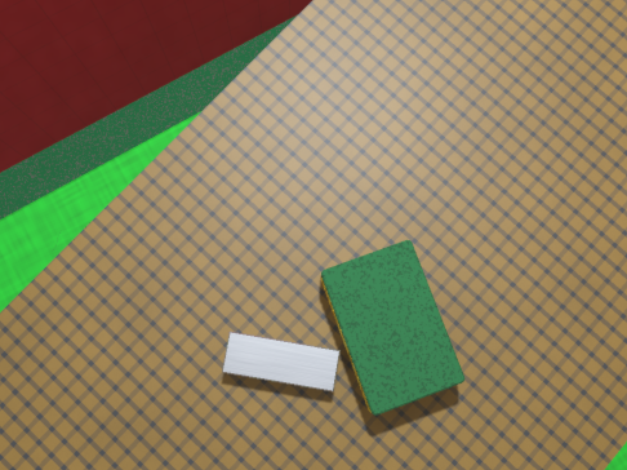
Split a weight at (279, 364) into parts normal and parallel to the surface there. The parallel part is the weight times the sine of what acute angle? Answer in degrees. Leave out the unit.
0
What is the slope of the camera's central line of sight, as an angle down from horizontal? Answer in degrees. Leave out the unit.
81
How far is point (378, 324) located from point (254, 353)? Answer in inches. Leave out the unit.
3
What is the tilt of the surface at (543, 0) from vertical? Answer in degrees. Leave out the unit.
90
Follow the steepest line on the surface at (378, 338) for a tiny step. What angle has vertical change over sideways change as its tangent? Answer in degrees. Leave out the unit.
0
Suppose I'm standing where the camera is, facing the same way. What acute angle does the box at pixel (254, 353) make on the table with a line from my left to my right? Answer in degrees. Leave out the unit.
10
